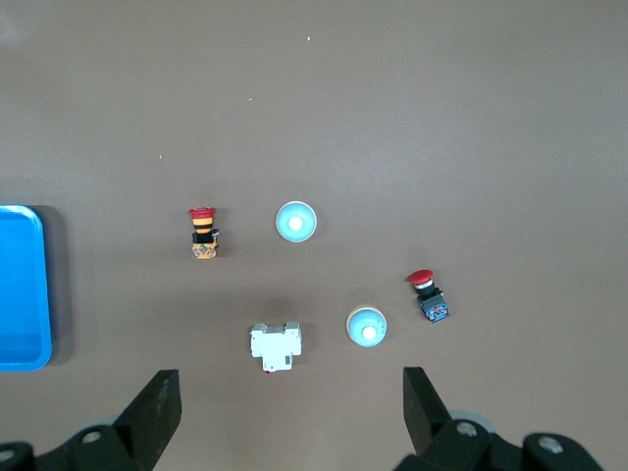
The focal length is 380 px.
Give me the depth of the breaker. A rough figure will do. approximately 59cm
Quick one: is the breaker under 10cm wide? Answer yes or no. yes
